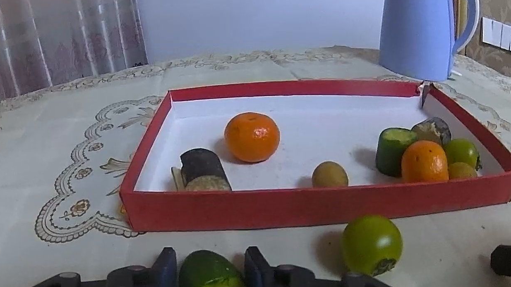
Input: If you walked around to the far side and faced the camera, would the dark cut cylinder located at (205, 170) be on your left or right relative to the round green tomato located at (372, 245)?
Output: Right
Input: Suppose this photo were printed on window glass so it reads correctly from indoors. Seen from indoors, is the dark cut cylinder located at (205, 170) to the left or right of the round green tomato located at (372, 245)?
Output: Left
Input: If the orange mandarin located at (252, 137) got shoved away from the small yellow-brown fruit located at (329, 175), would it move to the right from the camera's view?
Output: No
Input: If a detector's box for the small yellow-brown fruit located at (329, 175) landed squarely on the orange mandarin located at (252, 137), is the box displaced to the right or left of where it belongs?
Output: Left
